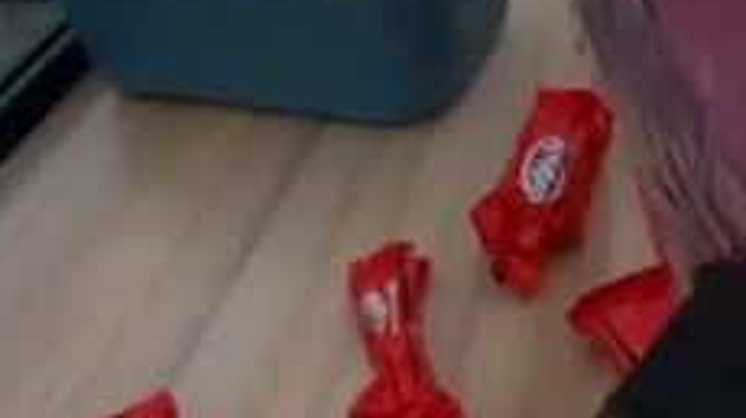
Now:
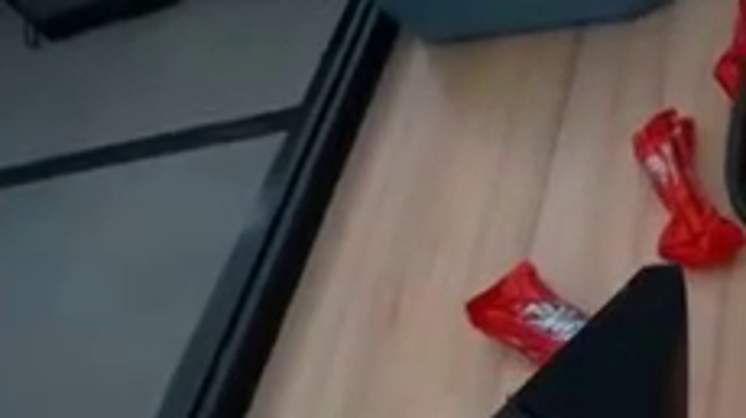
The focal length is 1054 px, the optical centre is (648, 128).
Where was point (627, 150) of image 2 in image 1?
[339, 280]
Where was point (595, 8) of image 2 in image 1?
[343, 104]
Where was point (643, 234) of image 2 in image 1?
[333, 391]
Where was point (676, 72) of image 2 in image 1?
[421, 202]
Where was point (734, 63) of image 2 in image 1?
[498, 206]
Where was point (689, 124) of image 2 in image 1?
[424, 265]
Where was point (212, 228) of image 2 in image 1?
out of view
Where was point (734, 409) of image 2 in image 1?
out of view
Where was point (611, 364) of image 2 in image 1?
on the gripper
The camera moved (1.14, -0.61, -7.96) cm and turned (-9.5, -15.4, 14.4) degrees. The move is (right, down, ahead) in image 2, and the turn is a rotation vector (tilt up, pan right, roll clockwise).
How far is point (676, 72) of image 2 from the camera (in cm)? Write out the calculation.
In image 1: (421, 202)
Lens distortion: small
With the camera's turn undone = (421, 202) rotated by (9.5, 15.4, -14.4) degrees = (709, 46)
Disparity in x = 709 − 676 = 33 px
Pixels from centre = 709 − 648 = 61 px
Depth = (focal length × move right − pixels from centre × move ahead) ÷ disparity = (1054 × 1.14 − 61 × (-7.96)) ÷ 33 = (1201.56 − (-485.56)) ÷ 33 = 1687.12 ÷ 33 = 51.1 cm
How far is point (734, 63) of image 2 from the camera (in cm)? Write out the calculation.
In image 1: (498, 206)
Lens distortion: small
With the camera's turn undone = (498, 206) rotated by (9.5, 15.4, -14.4) degrees = (783, 31)
Disparity in x = 783 − 734 = 49 px
Pixels from centre = 783 − 648 = 135 px
Depth = (focal length × move right − pixels from centre × move ahead) ÷ disparity = (1054 × 1.14 − 135 × (-7.96)) ÷ 49 = (1201.56 − (-1074.6)) ÷ 49 = 2276.16 ÷ 49 = 46.5 cm
